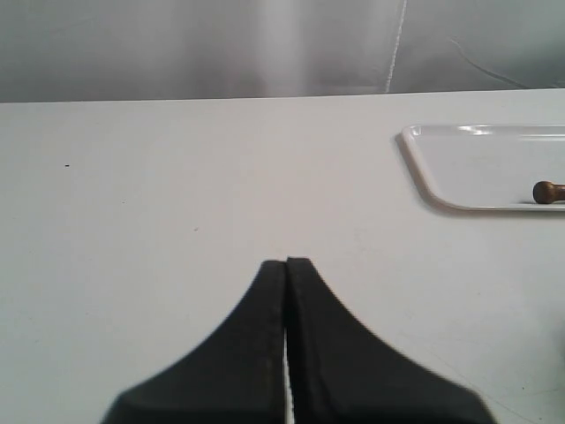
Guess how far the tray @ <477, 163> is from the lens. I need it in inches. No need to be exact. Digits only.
19
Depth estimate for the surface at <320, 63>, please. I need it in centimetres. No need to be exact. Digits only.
65
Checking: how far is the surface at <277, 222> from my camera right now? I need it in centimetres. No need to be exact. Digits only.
42
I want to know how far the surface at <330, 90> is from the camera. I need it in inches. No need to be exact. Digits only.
27
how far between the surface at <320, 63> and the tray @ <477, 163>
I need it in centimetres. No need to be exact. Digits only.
28
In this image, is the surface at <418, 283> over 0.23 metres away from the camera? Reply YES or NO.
YES
